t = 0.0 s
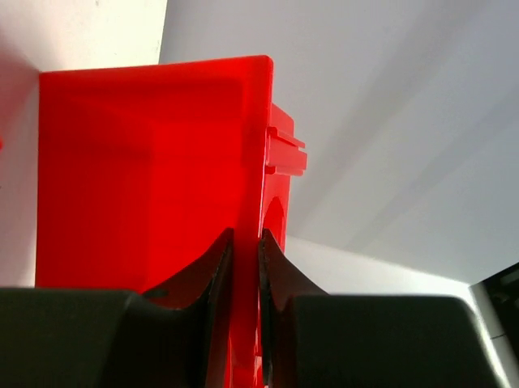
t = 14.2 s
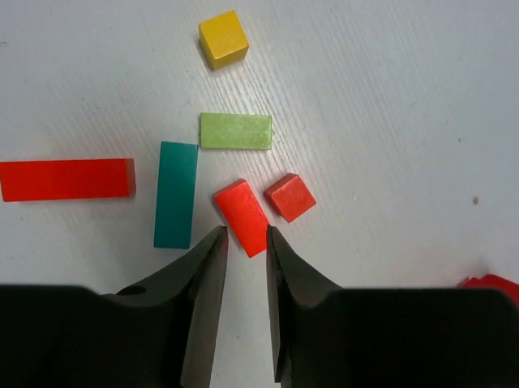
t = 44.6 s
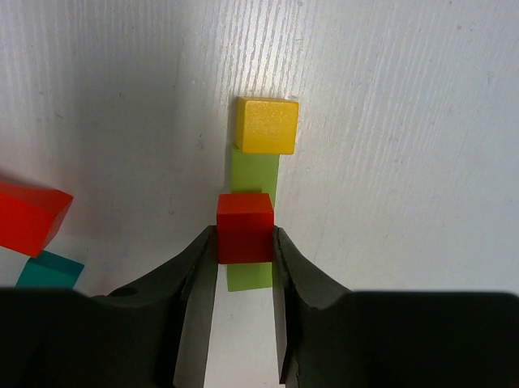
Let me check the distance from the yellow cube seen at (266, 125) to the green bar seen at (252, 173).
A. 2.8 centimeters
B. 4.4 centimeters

A

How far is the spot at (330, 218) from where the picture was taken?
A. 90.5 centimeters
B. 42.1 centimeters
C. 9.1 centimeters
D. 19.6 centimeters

D

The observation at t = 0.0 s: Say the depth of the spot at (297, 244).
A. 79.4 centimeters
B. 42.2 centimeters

A

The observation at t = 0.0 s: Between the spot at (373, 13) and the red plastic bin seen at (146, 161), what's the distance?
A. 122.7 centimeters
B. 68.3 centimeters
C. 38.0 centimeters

C

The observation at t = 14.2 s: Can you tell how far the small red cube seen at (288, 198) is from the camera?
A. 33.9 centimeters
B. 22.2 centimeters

B

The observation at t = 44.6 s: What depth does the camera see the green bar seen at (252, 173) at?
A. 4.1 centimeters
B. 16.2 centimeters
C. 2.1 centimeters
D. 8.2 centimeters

B

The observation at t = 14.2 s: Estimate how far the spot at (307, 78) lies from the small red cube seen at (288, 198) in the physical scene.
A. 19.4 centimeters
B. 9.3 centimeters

B

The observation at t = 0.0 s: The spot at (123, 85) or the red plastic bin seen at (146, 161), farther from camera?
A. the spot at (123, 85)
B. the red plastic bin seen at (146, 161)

B

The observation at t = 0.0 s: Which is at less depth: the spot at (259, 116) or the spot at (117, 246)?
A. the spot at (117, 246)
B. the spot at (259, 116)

B

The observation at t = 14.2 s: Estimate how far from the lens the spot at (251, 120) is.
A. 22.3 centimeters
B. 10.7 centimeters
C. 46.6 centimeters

A

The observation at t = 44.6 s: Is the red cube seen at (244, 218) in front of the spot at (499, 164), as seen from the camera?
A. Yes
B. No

A

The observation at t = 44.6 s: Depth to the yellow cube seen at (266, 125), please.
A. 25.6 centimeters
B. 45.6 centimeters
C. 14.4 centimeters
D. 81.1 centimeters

C

